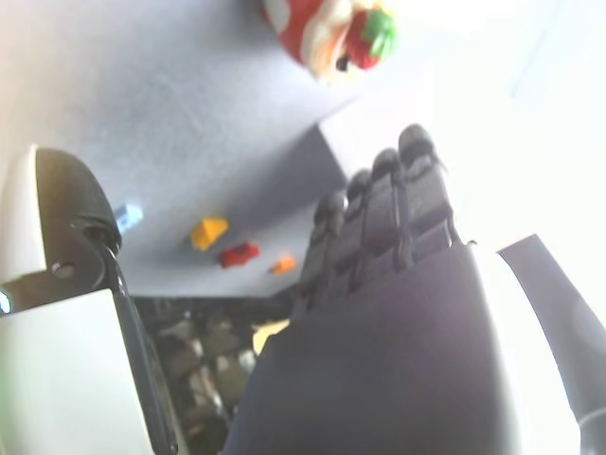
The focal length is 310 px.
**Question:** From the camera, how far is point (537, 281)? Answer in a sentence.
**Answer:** Point (537, 281) lies at roughly 55.6 centimeters from the camera.

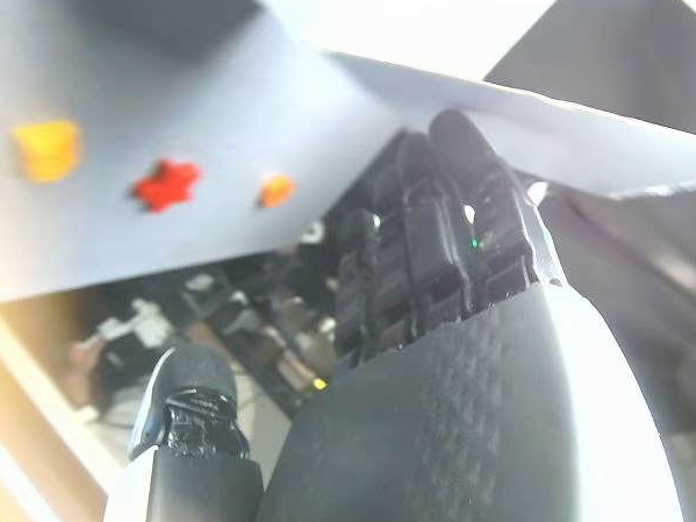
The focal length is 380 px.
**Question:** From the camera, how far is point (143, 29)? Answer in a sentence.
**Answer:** Point (143, 29) lies at roughly 26.1 centimeters from the camera.

